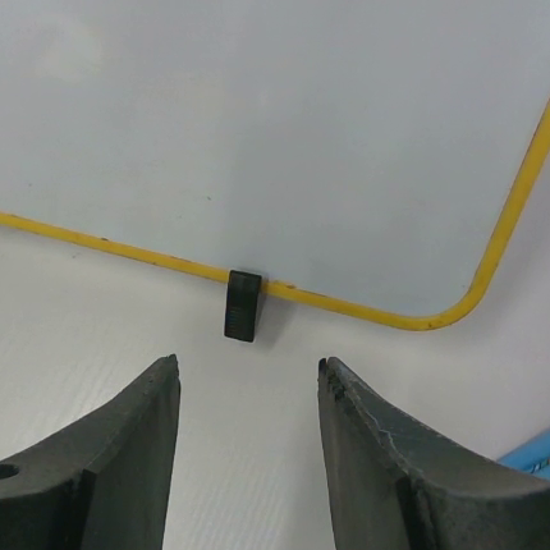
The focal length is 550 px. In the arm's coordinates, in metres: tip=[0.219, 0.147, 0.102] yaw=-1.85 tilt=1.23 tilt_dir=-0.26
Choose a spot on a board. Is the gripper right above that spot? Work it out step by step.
Board: pixel (298, 140)
Going straight down, the gripper lands at: (262, 417)
Error right in the image ≈ 0.017 m
Error up in the image ≈ 0.077 m
Image right, in the arm's axes = (cos(yaw), sin(yaw)) = (cos(-1.85), sin(-1.85)) = (-0.276, -0.961)
Image up, in the arm's axes = (-sin(yaw), cos(yaw)) = (0.961, -0.276)
Move = error right × image right + error up × image up = 0.017 × (-0.276, -0.961) + 0.077 × (0.961, -0.276) = (0.069, -0.038) m
New position = tip + move = (0.219, 0.147) + (0.069, -0.038) = (0.288, 0.109) m
Length of the move = √(0.069² + (-0.038)²) = 0.079 m
Lined up (within 0.02 m)? 0.079 ≥ 0.02, so no
